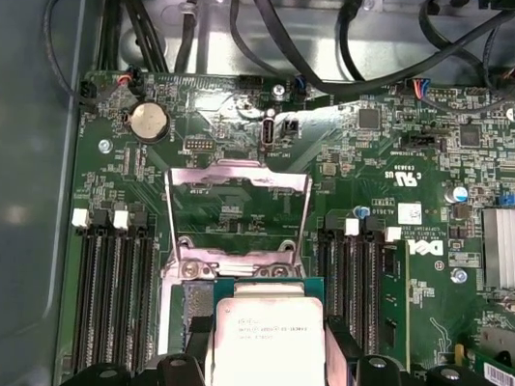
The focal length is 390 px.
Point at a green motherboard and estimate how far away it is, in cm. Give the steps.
Pixel: (375, 219)
Edges: (71, 229), (483, 229)
Apparent span = 483 - 71 = 412 px
True span ~ 22.0 cm
Depth = focal length * true span / apparent span = 390 * 22.0 / 412 = 20.8 cm
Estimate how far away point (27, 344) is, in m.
0.17
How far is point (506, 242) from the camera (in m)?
0.20
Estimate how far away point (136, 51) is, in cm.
23.4
